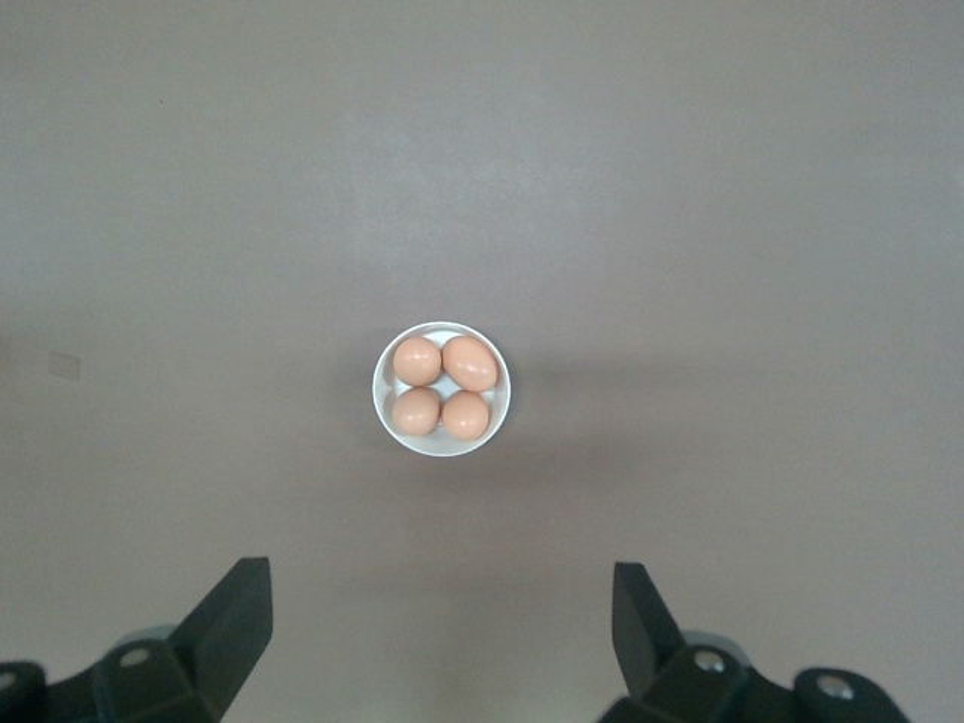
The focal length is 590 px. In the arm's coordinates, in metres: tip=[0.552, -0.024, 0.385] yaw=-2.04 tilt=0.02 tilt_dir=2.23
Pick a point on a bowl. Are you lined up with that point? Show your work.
Bowl: at (389, 387)
Going straight down, the gripper lands at: (473, 379)
Gap right in the image: about -0.075 m
Gap up in the image: about -0.010 m
Image right, in the arm's axes = (cos(yaw), sin(yaw)) = (cos(-2.04), sin(-2.04)) = (-0.452, -0.892)
Image up, in the arm's axes = (-sin(yaw), cos(yaw)) = (0.892, -0.452)
Move = gap right * image right + gap up * image up = -0.075 * (-0.452, -0.892) + (-0.010) * (0.892, -0.452) = (0.025, 0.071) m
Goal = tip + move = (0.552, -0.024) + (0.025, 0.071) = (0.577, 0.047) m
Length of the move = sqrt(0.025^2 + 0.071^2) = 0.075 m
Lined up (within 0.02 m)? 0.075 >= 0.02, so no
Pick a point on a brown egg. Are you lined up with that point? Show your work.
Brown egg: at (467, 410)
Going straight down, the gripper lands at: (473, 379)
Gap right in the image: about -0.004 m
Gap up in the image: about -0.027 m
Image right, in the arm's axes = (cos(yaw), sin(yaw)) = (cos(-2.04), sin(-2.04)) = (-0.452, -0.892)
Image up, in the arm's axes = (-sin(yaw), cos(yaw)) = (0.892, -0.452)
Move = gap right * image right + gap up * image up = -0.004 * (-0.452, -0.892) + (-0.027) * (0.892, -0.452) = (-0.022, 0.016) m
Goal = tip + move = (0.552, -0.024) + (-0.022, 0.016) = (0.530, -0.008) m
Length of the move = sqrt((-0.022)^2 + 0.016^2) = 0.027 m
Lined up (within 0.02 m)? 0.027 >= 0.02, so no
